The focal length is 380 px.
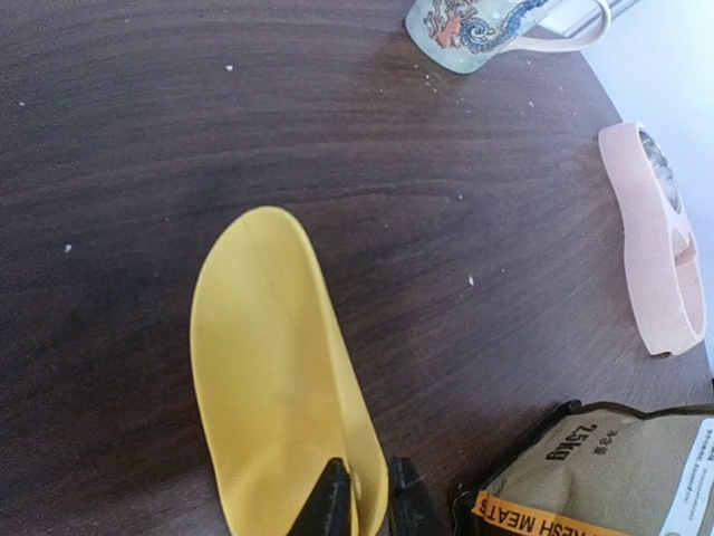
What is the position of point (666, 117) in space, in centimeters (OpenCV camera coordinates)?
(51.4, -27.6, 46.0)

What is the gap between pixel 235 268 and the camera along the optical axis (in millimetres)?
113

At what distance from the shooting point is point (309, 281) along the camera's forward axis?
4.01 inches

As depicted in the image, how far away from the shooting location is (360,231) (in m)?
0.182

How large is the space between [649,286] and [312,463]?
0.354 m

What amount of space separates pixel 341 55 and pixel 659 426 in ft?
0.922

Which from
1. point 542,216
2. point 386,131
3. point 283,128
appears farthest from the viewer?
point 542,216

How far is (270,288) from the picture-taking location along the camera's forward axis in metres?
0.111

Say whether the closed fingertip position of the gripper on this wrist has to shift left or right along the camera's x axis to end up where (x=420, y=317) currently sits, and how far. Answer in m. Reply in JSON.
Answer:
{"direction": "right", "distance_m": 0.025}

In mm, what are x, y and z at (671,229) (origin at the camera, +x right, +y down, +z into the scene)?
(327, -54, 310)

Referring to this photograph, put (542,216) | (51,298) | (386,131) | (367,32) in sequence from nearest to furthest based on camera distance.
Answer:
1. (51,298)
2. (386,131)
3. (367,32)
4. (542,216)

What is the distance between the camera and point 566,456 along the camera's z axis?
0.504 feet

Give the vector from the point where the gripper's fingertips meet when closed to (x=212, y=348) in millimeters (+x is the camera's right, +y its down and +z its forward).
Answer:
(-55, -29, 29)

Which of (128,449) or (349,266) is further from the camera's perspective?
(349,266)

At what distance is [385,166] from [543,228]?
0.454ft

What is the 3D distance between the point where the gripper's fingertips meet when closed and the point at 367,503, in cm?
1.5

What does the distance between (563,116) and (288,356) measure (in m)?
0.394

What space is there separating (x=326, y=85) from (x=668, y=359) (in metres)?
0.462

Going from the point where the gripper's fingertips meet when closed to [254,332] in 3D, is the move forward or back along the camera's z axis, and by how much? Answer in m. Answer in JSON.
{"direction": "forward", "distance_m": 0.023}

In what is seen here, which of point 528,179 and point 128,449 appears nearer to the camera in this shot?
point 128,449

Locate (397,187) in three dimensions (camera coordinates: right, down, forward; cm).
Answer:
(1.7, -5.0, 20.1)

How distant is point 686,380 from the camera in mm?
370

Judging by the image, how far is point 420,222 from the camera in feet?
0.659

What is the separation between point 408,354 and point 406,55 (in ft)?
0.698

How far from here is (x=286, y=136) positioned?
6.95 inches

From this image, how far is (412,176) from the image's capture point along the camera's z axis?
0.208 metres
